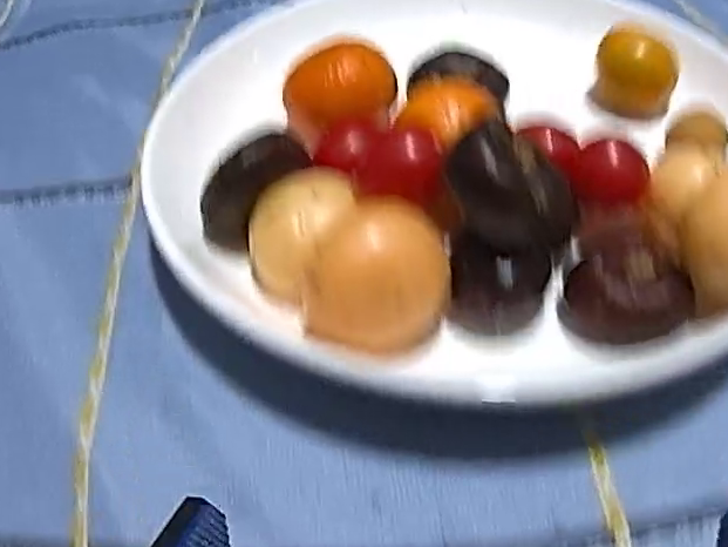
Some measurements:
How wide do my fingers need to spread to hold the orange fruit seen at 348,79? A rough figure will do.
about 44 millimetres
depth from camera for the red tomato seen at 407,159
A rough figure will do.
about 211 millimetres
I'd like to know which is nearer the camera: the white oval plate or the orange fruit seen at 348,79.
the orange fruit
